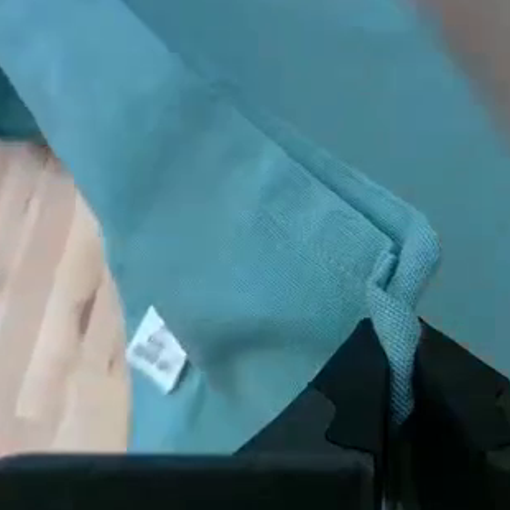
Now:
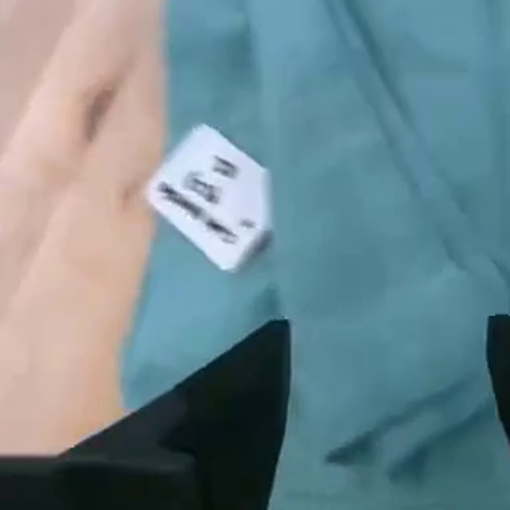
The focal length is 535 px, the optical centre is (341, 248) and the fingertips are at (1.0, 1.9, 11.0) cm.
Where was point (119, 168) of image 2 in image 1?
[104, 347]
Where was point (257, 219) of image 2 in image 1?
[182, 353]
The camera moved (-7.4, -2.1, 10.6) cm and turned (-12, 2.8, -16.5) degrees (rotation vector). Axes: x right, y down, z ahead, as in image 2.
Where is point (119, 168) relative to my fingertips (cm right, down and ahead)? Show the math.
Same point in image 1: (104, 347)
Lens distortion: small
With the camera's turn undone = (104, 347) rotated by (12, -2.8, 16.5) degrees = (70, 160)
Shift in x = 70 - 119 = -49 px
Pixels from centre = 70 - 341 = -271 px
Depth = (focal length * move right - pixels from centre * move ahead) / shift = (535 * (-7.4) - (-271) * 10.6) / (-49) = (-3959 - (-2872.6)) / (-49) = -1086.4 / (-49) = 22.2 cm
Right of the camera = (x - centre x) * depth / focal length = (119 - 341) * 22.2 / 535 = -9.2 cm
Down from the camera = (y - centre y) * depth / focal length = (168 - 248) * 22.2 / 535 = -3.3 cm
Offset = (right, down, depth) - fingertips = (-9.2, -3.3, 22.2) - (1.0, 1.9, 11.0) = (-10.2, -5.2, 11.2) cm
Between the fingers? no
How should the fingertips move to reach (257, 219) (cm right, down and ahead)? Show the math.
Same point in image 1: (182, 353)
Lens distortion: small
With the camera's turn undone = (182, 353) rotated by (12, -2.8, 16.5) degrees = (148, 189)
Shift in x = 148 - 257 = -109 px
Pixels from centre = 148 - 341 = -193 px
Depth = (focal length * move right - pixels from centre * move ahead) / shift = (535 * (-7.4) - (-193) * 10.6) / (-109) = (-3959 - (-2045.8)) / (-109) = -1913.2 / (-109) = 17.6 cm
Right of the camera = (x - centre x) * depth / focal length = (257 - 341) * 17.6 / 535 = -2.8 cm
Down from the camera = (y - centre y) * depth / focal length = (219 - 248) * 17.6 / 535 = -1.0 cm
Offset = (right, down, depth) - fingertips = (-2.8, -1.0, 17.6) - (1.0, 1.9, 11.0) = (-3.8, -2.9, 6.6) cm
Between the fingers? no
